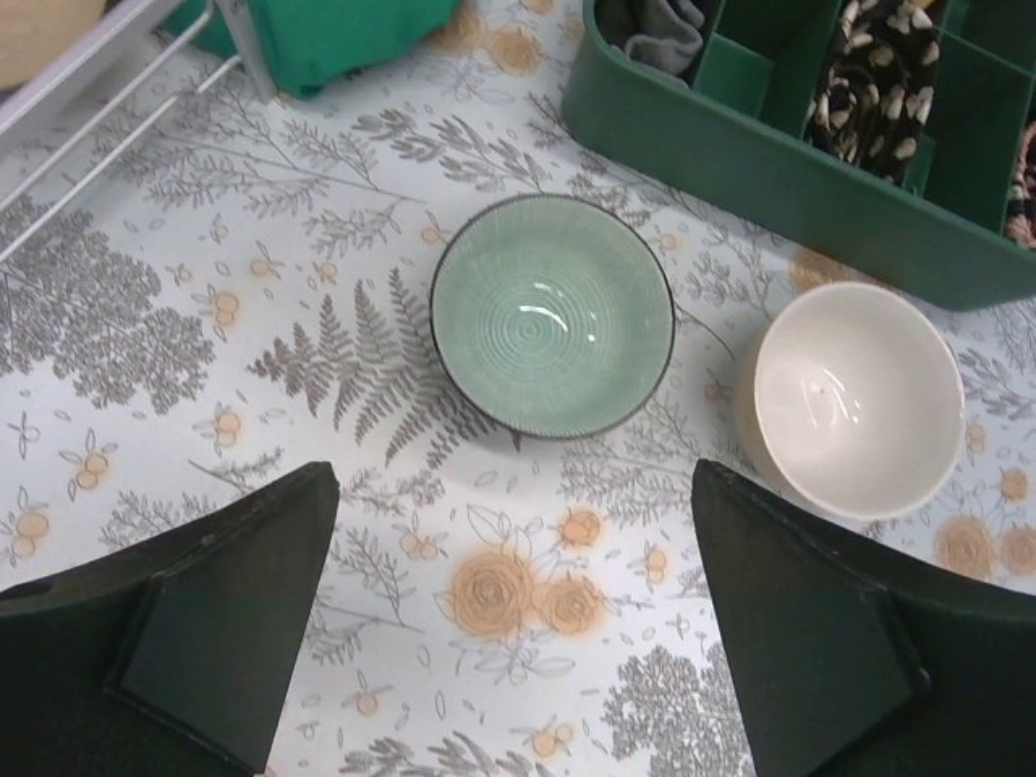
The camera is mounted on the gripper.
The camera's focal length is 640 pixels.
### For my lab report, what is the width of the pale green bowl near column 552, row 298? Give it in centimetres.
roughly 11.1 cm

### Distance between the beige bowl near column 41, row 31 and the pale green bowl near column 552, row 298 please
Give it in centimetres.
I get 24.5 cm.

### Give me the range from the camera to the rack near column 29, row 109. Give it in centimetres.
I'd say 22.1 cm.

